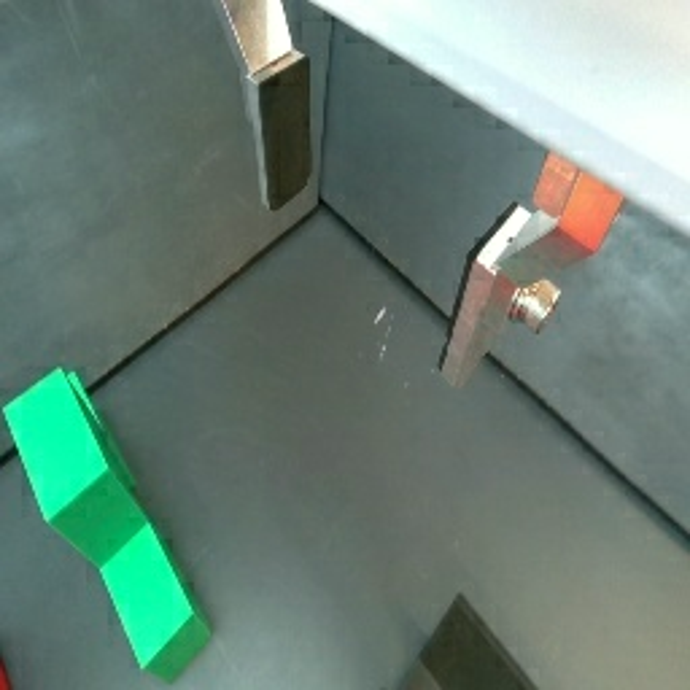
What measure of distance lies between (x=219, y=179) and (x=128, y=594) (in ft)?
0.87

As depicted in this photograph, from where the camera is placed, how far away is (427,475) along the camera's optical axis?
309mm

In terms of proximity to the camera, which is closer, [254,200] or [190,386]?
[190,386]

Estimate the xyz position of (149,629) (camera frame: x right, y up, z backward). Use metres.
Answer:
(-0.098, -0.111, -0.220)

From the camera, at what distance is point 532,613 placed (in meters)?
0.27

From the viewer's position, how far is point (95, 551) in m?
0.22

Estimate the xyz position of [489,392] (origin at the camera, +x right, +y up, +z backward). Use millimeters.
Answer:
(124, -27, -344)

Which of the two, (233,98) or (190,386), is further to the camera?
(233,98)

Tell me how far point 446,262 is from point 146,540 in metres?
0.28

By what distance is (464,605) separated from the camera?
0.23 m

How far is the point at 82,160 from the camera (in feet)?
1.06

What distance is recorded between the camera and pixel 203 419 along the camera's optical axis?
0.33 metres

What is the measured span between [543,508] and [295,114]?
263 millimetres

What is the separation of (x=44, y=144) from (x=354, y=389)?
0.892 feet

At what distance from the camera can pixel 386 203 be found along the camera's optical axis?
406 mm

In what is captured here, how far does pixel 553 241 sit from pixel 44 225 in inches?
13.68

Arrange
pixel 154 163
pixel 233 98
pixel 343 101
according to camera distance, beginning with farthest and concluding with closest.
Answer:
pixel 343 101 > pixel 233 98 > pixel 154 163

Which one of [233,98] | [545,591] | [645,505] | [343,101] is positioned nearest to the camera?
[545,591]

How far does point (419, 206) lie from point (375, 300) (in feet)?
0.25

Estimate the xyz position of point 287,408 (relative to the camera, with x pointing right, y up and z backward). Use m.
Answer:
(-0.039, -0.036, -0.335)

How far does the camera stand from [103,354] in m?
0.34

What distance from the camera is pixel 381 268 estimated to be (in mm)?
409

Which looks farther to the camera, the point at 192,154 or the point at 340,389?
the point at 192,154
